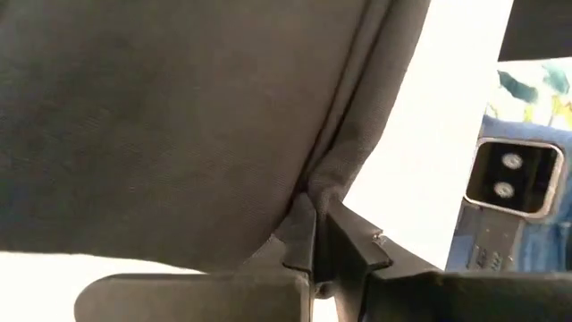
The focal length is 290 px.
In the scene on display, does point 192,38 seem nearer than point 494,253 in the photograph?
Yes

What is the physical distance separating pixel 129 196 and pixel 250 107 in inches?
1.91

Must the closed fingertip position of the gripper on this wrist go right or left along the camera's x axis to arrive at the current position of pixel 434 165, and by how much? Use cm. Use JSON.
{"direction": "right", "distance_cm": 7.4}

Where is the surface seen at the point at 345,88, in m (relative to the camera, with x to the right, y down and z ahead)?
(0.023, -0.031, 0.119)

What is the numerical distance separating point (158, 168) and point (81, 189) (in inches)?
0.82

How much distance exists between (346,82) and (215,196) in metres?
0.069

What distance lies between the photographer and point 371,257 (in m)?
0.062

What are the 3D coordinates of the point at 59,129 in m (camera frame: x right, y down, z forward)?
(-0.061, -0.009, 0.077)

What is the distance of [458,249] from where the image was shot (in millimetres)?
192

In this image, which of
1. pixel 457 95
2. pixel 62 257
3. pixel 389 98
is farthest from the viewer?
pixel 457 95

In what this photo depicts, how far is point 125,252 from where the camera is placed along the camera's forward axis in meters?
0.089

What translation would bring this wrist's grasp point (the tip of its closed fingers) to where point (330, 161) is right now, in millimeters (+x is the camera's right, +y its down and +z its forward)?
(7, -20, 7)

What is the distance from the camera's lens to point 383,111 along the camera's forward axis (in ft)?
0.411

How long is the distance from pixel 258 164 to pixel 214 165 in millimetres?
16

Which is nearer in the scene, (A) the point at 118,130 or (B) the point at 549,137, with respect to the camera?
(A) the point at 118,130

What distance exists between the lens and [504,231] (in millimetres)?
177

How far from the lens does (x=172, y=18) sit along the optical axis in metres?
0.085

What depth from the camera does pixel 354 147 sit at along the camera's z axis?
0.119 m

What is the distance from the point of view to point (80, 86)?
0.254ft

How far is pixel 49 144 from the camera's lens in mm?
76

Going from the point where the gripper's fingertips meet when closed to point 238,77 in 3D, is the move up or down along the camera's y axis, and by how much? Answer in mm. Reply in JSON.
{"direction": "up", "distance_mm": 49}

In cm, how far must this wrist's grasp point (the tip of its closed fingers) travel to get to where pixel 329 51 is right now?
6.4

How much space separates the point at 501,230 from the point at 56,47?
0.755 ft

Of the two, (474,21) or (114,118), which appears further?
(474,21)

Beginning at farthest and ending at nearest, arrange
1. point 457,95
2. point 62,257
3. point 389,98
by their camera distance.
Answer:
point 457,95 > point 389,98 > point 62,257

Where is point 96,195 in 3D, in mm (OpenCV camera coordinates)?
(-56, 9, 83)

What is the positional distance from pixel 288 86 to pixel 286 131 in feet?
0.056
